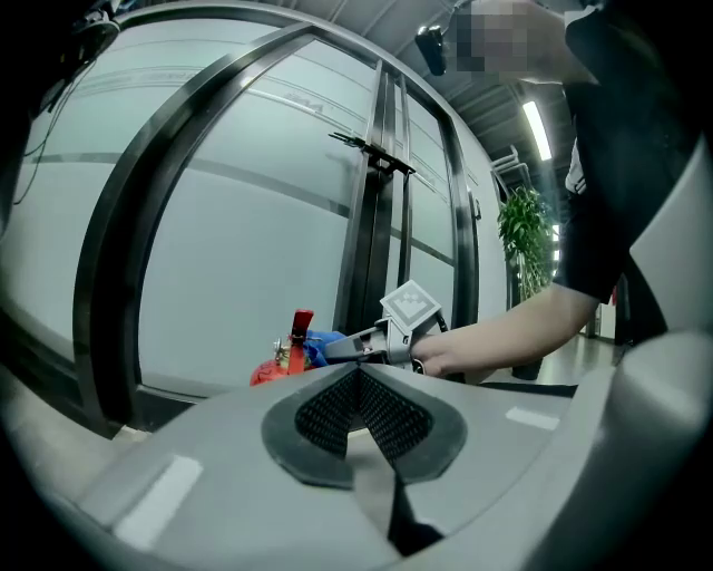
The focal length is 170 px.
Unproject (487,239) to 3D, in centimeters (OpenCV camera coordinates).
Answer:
(123.1, -42.5, 132.5)

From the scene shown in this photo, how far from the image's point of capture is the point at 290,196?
0.50 meters

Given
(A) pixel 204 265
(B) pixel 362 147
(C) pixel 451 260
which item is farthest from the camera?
(C) pixel 451 260

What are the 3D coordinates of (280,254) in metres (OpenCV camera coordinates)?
(-0.234, -0.090, 0.482)

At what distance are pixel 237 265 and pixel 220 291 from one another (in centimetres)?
8.7

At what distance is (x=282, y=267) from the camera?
0.48 meters

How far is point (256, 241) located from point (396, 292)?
42.9cm

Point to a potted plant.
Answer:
(524, 257)

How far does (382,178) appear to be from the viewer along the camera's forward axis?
0.71 meters

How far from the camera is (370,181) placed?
2.185ft

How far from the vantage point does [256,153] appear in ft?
1.44

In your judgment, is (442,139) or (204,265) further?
(442,139)

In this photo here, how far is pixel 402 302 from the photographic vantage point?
238mm

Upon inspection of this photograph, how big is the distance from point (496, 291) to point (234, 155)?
207.8 cm

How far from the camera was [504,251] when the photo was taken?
1596 mm

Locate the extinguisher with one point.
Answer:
[287,355]

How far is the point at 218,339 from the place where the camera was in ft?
1.23

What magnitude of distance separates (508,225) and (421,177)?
3.850 feet

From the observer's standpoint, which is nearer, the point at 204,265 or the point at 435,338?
the point at 435,338
